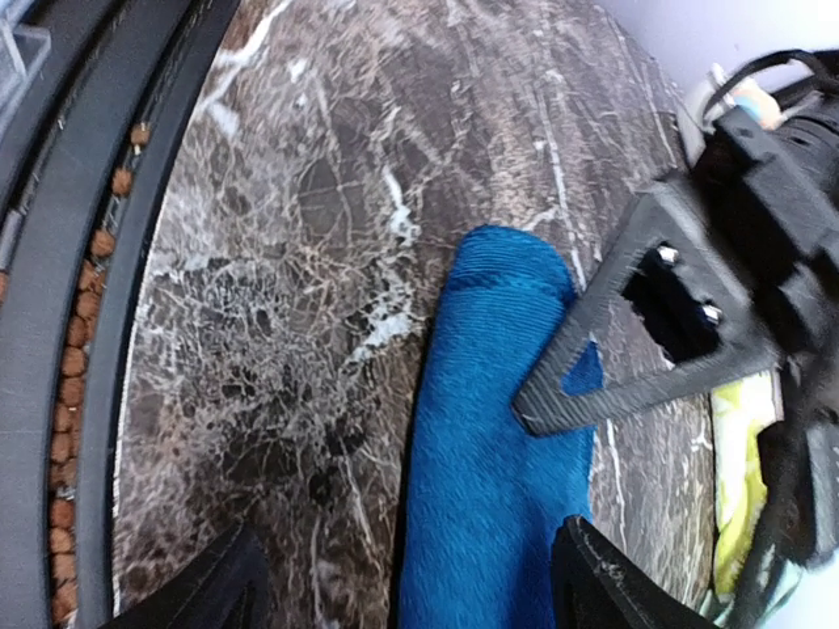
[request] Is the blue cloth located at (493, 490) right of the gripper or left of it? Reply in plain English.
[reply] Pretty sure it's right.
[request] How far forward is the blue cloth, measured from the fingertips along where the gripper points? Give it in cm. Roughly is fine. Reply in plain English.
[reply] The blue cloth is 2 cm ahead.
